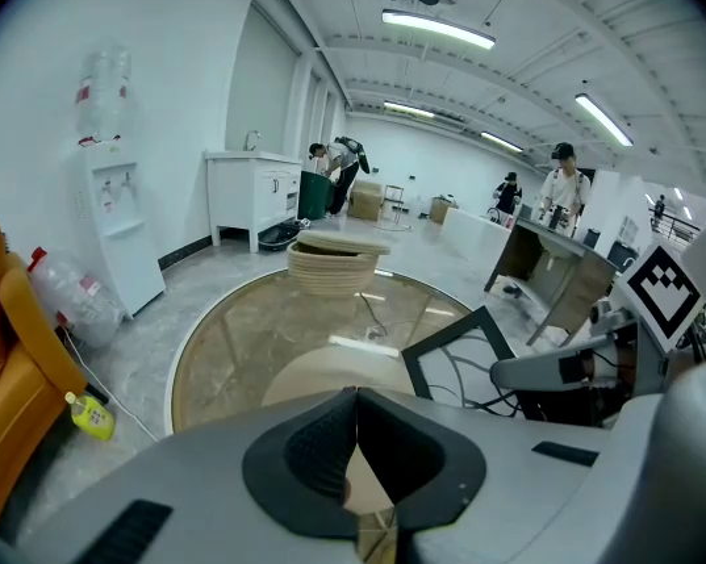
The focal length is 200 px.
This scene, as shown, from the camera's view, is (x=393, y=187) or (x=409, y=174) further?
(x=409, y=174)

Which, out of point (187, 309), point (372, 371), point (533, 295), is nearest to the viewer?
point (372, 371)

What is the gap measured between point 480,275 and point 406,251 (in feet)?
3.16

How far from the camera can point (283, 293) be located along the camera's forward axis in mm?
468

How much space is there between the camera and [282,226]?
1926 millimetres

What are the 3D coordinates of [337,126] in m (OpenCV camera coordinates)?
(-0.391, -3.827, 4.225)

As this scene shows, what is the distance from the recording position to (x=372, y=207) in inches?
142.27

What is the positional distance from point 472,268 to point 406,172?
393.6 cm

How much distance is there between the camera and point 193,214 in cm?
132.9

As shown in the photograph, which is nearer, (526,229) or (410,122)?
(526,229)

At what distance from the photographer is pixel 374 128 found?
4.63m

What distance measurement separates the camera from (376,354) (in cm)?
61.2

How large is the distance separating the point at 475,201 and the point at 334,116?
439.0cm

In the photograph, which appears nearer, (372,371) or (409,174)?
(372,371)

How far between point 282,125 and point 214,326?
11.003 ft

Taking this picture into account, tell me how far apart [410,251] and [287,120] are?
276.9cm

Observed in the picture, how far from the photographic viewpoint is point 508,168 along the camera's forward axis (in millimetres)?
4443

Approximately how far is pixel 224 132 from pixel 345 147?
1864mm

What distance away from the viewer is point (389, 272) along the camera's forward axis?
0.58 metres

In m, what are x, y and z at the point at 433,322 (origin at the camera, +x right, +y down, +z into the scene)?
(0.230, 0.116, 0.538)

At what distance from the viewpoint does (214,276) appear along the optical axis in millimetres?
1204

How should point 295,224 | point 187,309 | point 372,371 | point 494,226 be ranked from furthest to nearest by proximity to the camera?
point 494,226, point 295,224, point 187,309, point 372,371

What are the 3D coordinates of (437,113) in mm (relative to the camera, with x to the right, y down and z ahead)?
(2033, -4152, 3852)
